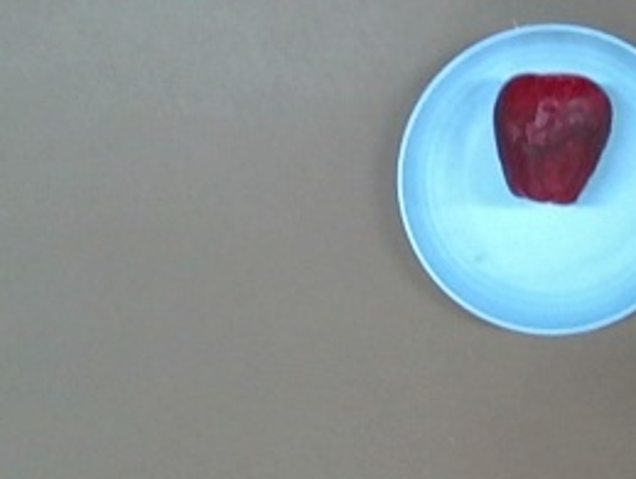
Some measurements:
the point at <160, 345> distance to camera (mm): 697
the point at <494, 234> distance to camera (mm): 630
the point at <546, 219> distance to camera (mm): 620
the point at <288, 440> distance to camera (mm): 687
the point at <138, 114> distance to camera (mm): 677
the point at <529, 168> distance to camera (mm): 559
